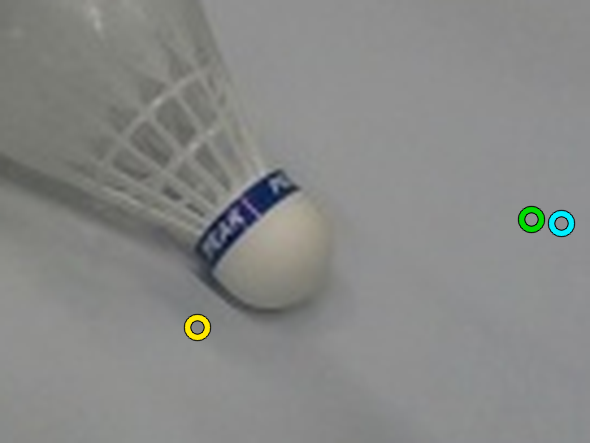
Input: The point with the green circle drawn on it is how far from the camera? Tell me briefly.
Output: 24.5 cm, roughly.
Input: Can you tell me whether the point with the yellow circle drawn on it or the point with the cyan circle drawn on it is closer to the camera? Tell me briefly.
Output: Going with the point with the yellow circle drawn on it.
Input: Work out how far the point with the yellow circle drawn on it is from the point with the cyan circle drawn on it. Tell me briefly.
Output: ~10.1 cm
